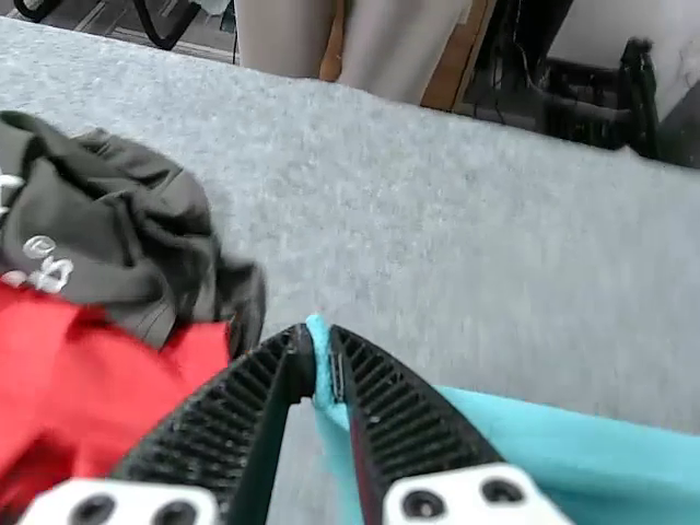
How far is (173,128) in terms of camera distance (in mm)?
455

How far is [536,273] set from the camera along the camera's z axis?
14.39 inches

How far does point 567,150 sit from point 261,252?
279 mm

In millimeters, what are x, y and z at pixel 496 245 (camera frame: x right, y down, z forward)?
(121, -8, 380)

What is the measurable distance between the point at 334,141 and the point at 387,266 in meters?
0.14

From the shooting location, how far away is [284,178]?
420 mm

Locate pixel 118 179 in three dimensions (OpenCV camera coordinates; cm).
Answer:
(-15.3, -5.4, 35.0)

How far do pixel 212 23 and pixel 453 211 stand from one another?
4.473ft

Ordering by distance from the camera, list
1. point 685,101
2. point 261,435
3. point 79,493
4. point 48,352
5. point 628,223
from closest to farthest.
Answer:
point 79,493
point 261,435
point 48,352
point 628,223
point 685,101

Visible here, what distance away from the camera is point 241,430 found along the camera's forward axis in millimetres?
93

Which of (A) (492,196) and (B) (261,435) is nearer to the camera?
(B) (261,435)

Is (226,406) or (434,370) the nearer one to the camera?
(226,406)

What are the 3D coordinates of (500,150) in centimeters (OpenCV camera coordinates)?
(14.3, -9.3, 43.7)

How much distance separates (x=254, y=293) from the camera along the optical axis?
0.35 m

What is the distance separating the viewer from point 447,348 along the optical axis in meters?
0.33

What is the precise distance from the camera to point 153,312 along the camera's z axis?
0.948ft

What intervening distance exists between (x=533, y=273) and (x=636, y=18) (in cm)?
110.8

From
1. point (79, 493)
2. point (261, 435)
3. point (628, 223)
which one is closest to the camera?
point (79, 493)

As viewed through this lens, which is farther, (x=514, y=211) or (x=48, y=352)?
(x=514, y=211)

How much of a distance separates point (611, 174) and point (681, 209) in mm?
59

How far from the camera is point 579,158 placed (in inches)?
16.95

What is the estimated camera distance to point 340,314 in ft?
1.14
